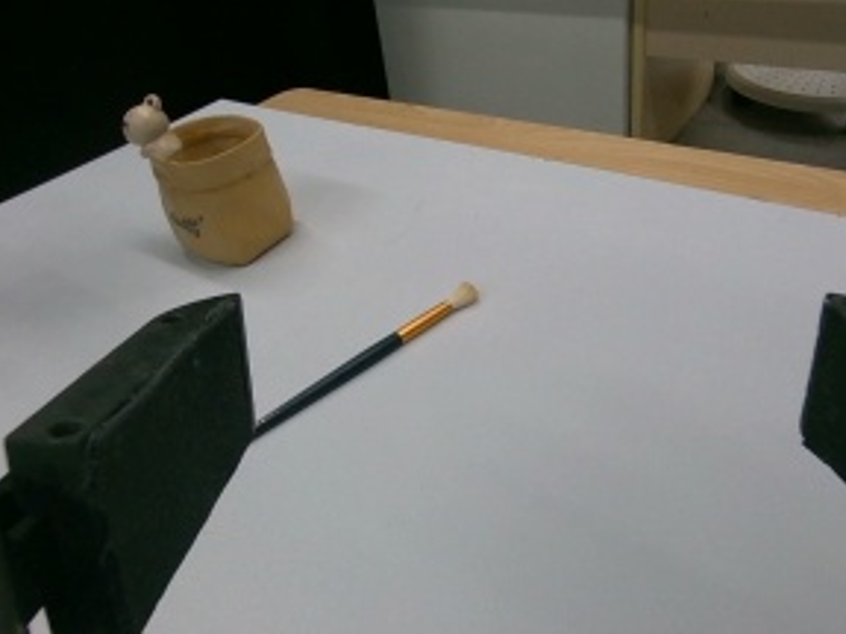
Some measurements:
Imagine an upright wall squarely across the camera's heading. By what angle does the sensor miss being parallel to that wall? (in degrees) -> 39°
